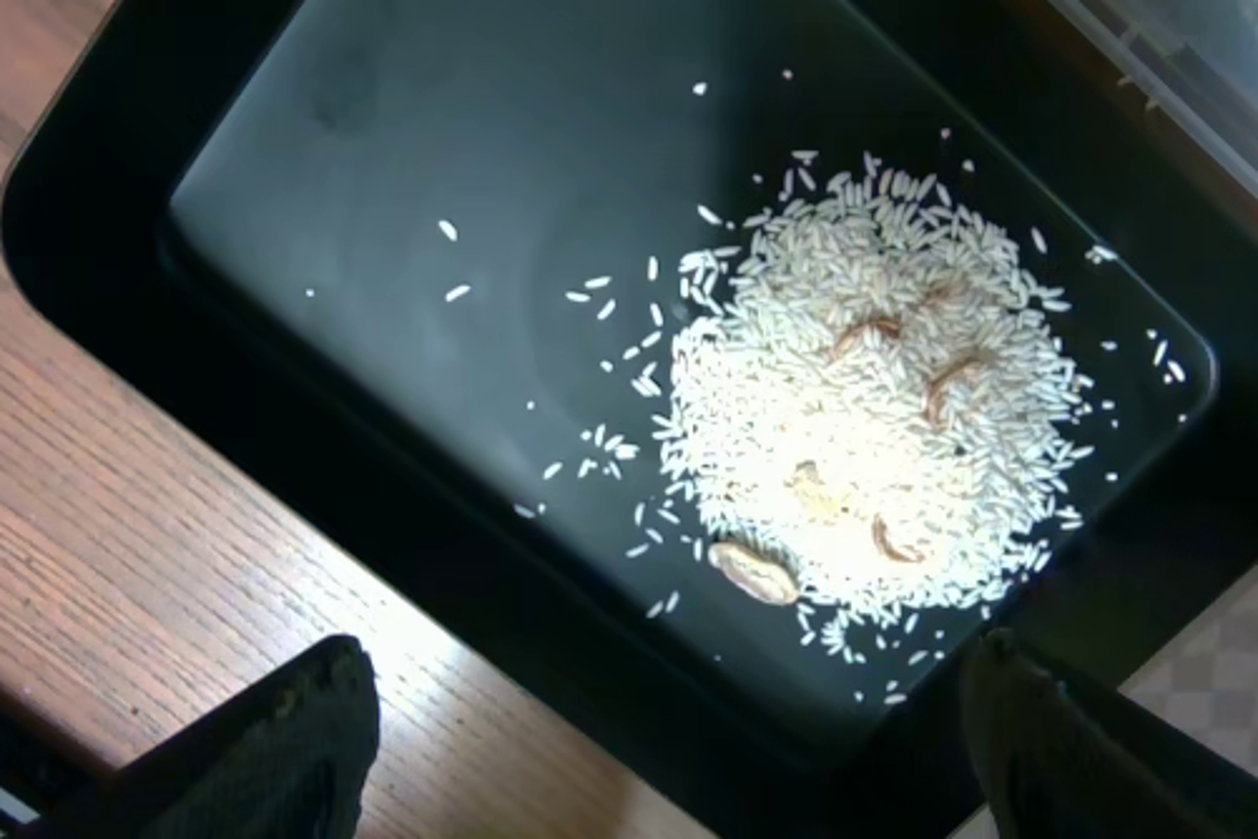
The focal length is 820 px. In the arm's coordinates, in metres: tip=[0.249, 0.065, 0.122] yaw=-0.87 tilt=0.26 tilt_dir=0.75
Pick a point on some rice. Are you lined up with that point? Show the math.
Rice: at (822, 445)
Spot straight below the gripper: (666, 421)
Gap right in the image ≈ 0.042 m
Gap up in the image ≈ -0.005 m
Image right, in the arm's axes = (cos(yaw), sin(yaw)) = (cos(-0.87), sin(-0.87)) = (0.645, -0.764)
Image up, in the arm's axes = (-sin(yaw), cos(yaw)) = (0.764, 0.645)
Move = gap right · image right + gap up · image up = 0.042 · (0.645, -0.764) + (-0.005) · (0.764, 0.645) = (0.023, -0.035) m
New position = tip + move = (0.249, 0.065) + (0.023, -0.035) = (0.272, 0.030) m
Length of the move = √(0.023² + (-0.035)²) = 0.042 m
Lined up (within 0.02 m)? 0.042 ≥ 0.02, so no
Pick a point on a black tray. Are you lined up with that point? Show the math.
Black tray: at (470, 96)
Spot straight below the gripper: (666, 421)
Gap right in the image ≈ -0.051 m
Gap up in the image ≈ 0.084 m
Image right, in the arm's axes = (cos(yaw), sin(yaw)) = (cos(-0.87), sin(-0.87)) = (0.645, -0.764)
Image up, in the arm's axes = (-sin(yaw), cos(yaw)) = (0.764, 0.645)
Move = gap right · image right + gap up · image up = -0.051 · (0.645, -0.764) + 0.084 · (0.764, 0.645) = (0.031, 0.093) m
New position = tip + move = (0.249, 0.065) + (0.031, 0.093) = (0.280, 0.158) m
Length of the move = √(0.031² + 0.093²) = 0.098 m
Lined up (within 0.02 m)? 0.098 ≥ 0.02, so no
